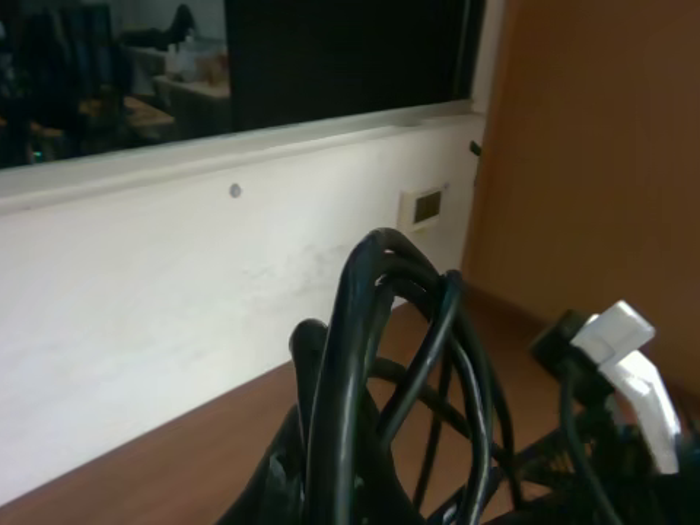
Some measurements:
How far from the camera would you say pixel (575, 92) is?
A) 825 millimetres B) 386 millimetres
A)
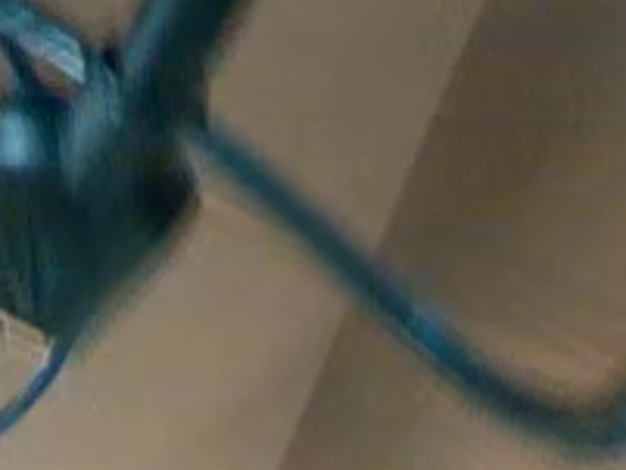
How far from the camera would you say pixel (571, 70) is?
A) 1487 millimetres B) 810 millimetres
B)
